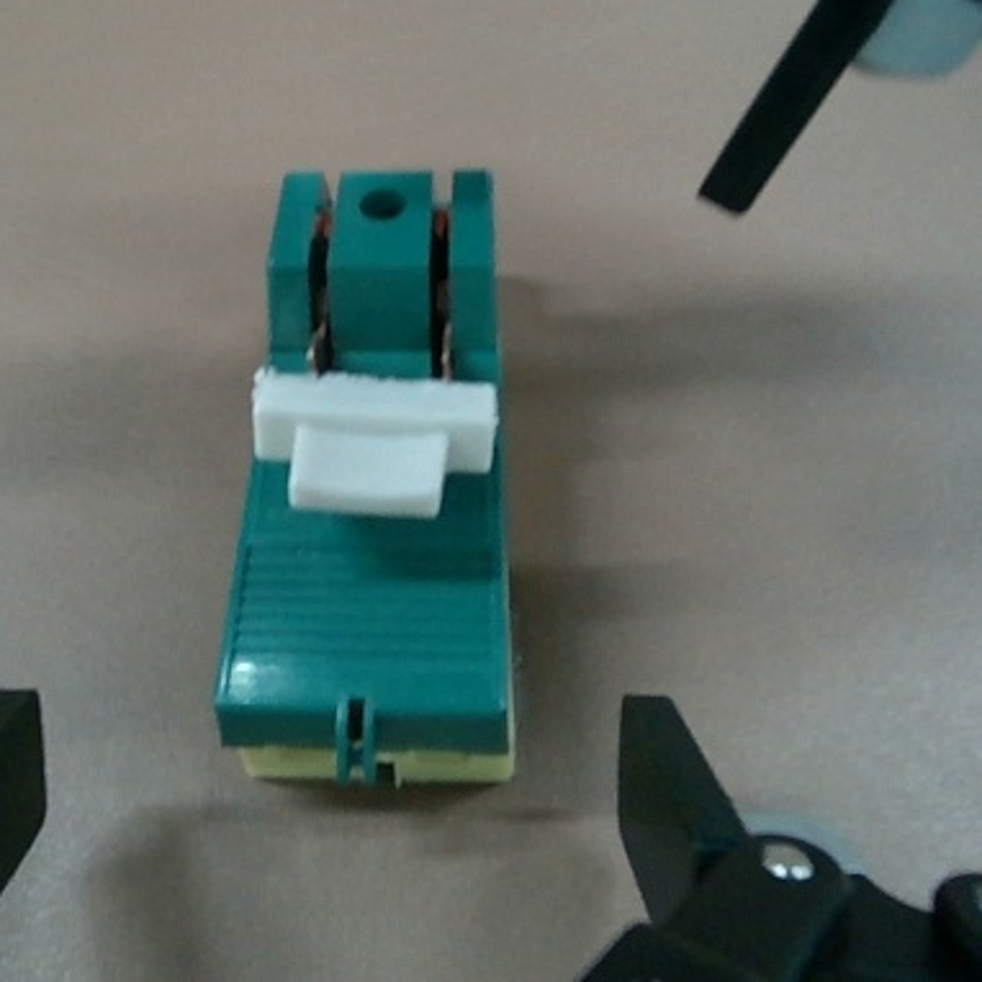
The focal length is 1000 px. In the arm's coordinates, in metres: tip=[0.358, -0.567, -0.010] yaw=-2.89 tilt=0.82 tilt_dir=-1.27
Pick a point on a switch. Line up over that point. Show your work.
Switch: pixel (368, 535)
Going straight down, the gripper lands at: (331, 752)
Offset right in the picture ≈ 0.008 m
Offset up in the picture ≈ 0.024 m
Picture right, in the arm's axes = (cos(yaw), sin(yaw)) = (cos(-2.89), sin(-2.89)) = (-0.969, -0.249)
Picture up, in the arm's axes = (-sin(yaw), cos(yaw)) = (0.249, -0.969)
Move = offset right * picture right + offset up * picture up = 0.008 * (-0.969, -0.249) + 0.024 * (0.249, -0.969) = (-0.002, -0.025) m
New position = tip + move = (0.358, -0.567) + (-0.002, -0.025) = (0.356, -0.592) m
Distance to move = sqrt((-0.002)^2 + (-0.025)^2) = 0.025 m
Lined up already (within 0.02 m)? 0.025 >= 0.02, so no
